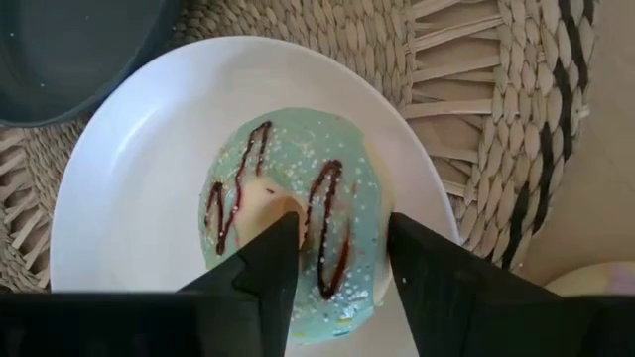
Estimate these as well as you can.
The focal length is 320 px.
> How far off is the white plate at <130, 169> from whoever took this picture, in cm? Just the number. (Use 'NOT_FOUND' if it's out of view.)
17.2
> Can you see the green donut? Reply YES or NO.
YES
